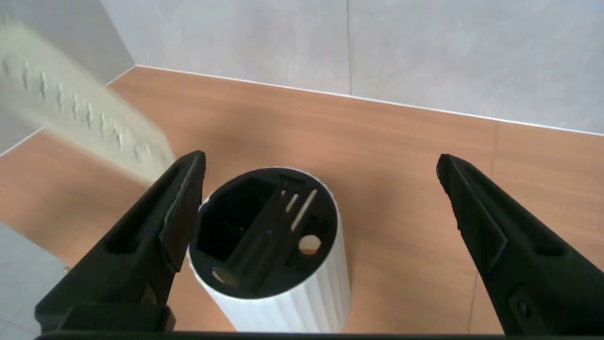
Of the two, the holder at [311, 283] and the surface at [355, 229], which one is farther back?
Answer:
It's the surface at [355, 229].
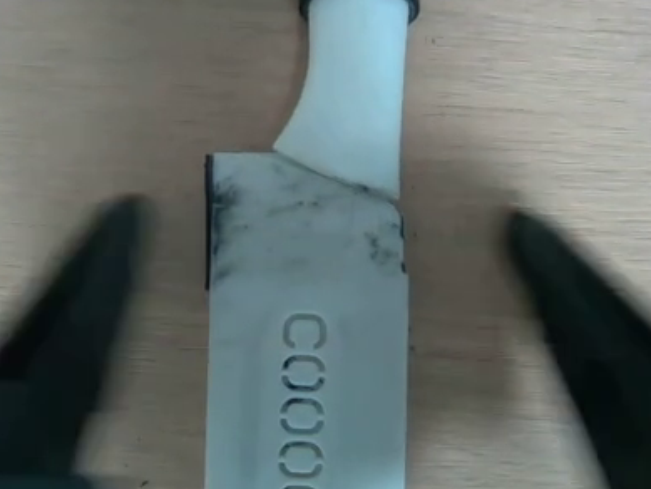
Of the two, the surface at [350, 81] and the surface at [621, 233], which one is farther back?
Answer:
It's the surface at [621, 233].
